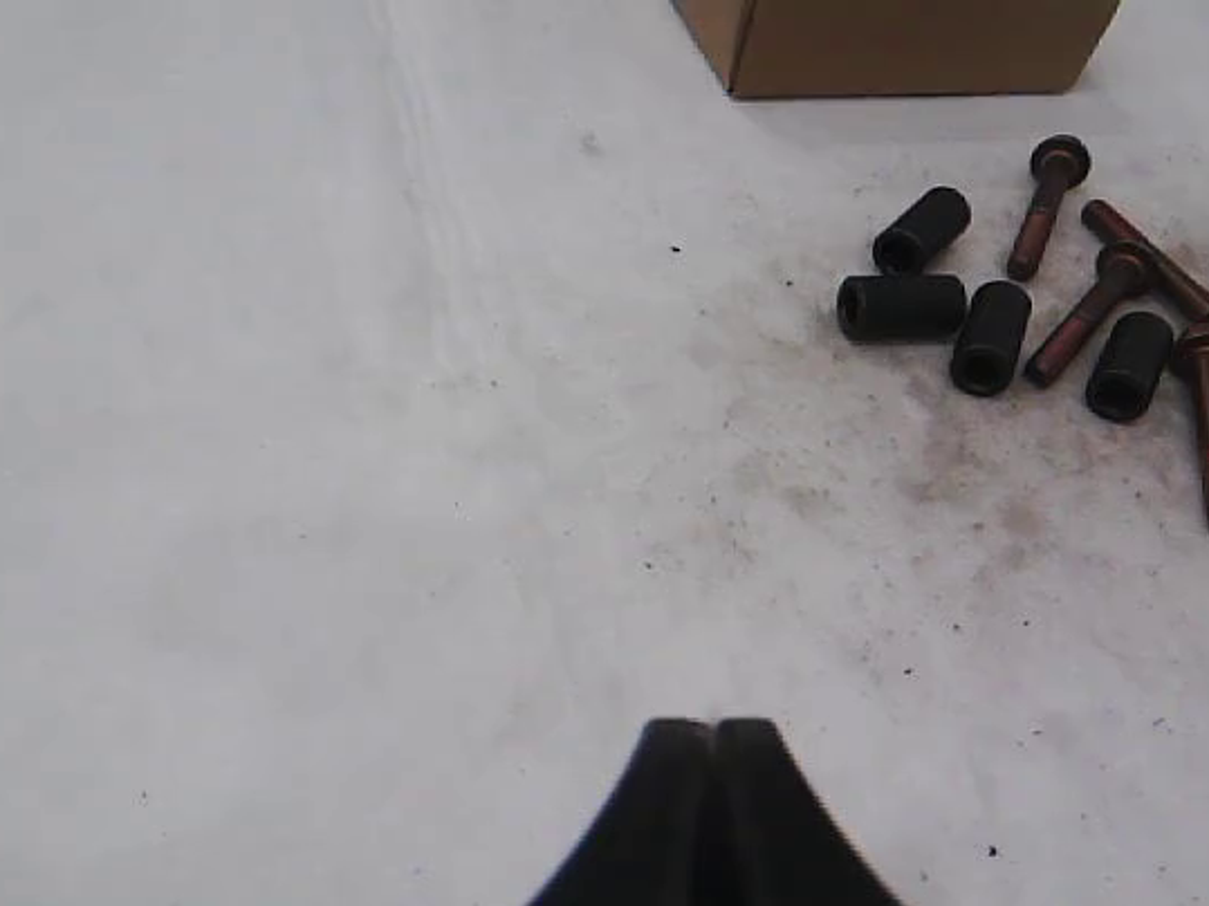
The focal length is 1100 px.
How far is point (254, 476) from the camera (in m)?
0.244
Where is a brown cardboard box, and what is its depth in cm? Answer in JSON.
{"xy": [768, 45], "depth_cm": 38.1}
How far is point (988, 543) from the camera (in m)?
0.275
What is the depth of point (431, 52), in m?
0.374
